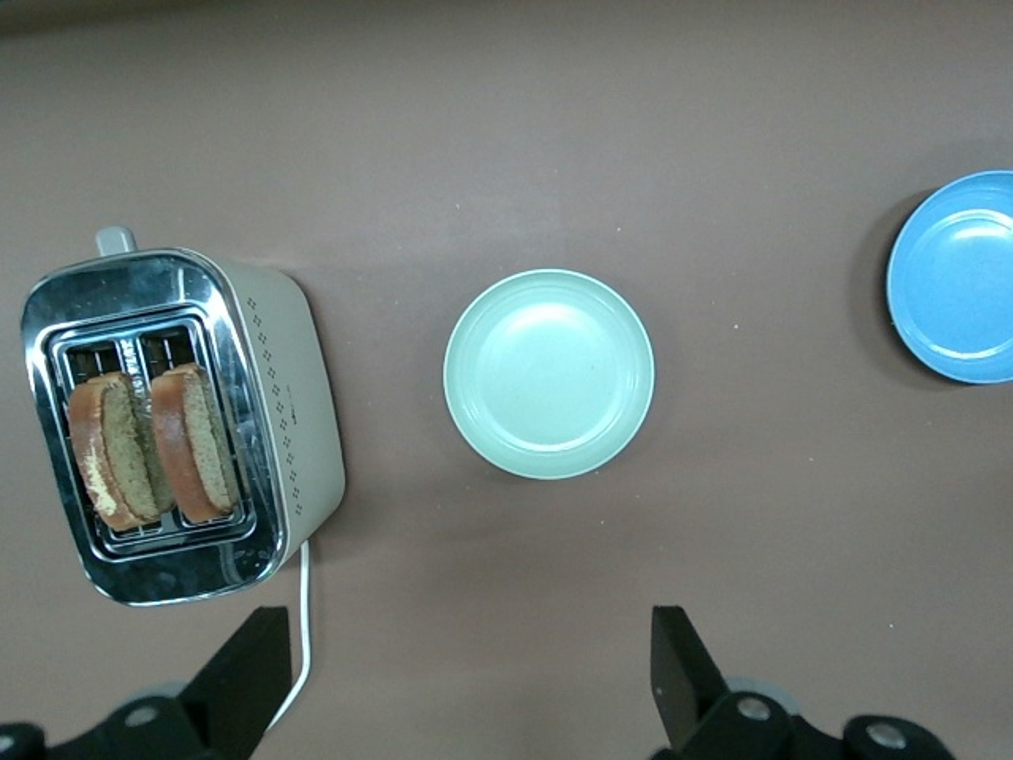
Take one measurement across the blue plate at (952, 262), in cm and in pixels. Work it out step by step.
True size ≈ 18.2 cm
Edge pixels: (949, 184), (949, 377)
Size in pixels = 377 − 184 = 193 px
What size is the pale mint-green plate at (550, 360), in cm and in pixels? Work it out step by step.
True size ≈ 19.9 cm
Edge pixels: (548, 269), (548, 478)
Size in pixels = 478 − 269 = 209 px
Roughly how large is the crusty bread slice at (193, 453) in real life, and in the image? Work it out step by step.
True size ≈ 10.1 cm
Edge pixels: (173, 369), (210, 518)
Size in pixels = √((210 − 173)² + (518 − 369)²) = 154 px
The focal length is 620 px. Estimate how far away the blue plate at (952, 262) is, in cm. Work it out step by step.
Distance = focal length × true size ÷ size in pixels = 620 × 18.2 ÷ 193 = 58.5 cm
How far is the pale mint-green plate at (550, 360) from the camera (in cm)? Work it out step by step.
Distance = focal length × true size ÷ size in pixels = 620 × 19.9 ÷ 209 = 59.0 cm
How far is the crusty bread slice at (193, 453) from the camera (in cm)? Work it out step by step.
Distance = focal length × true size ÷ size in pixels = 620 × 10.1 ÷ 154 = 40.7 cm
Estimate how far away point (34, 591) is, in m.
0.623
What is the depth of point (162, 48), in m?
0.569
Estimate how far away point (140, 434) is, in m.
0.424
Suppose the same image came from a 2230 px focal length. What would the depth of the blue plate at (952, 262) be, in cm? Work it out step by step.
Distance = focal length × true size ÷ size in pixels = 2230 × 18.2 ÷ 193 = 210.3 cm
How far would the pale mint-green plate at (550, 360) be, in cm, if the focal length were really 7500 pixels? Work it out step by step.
Distance = focal length × true size ÷ size in pixels = 7500 × 19.9 ÷ 209 = 714.1 cm
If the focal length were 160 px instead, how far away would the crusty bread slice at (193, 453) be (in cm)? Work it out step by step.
Distance = focal length × true size ÷ size in pixels = 160 × 10.1 ÷ 154 = 10.5 cm
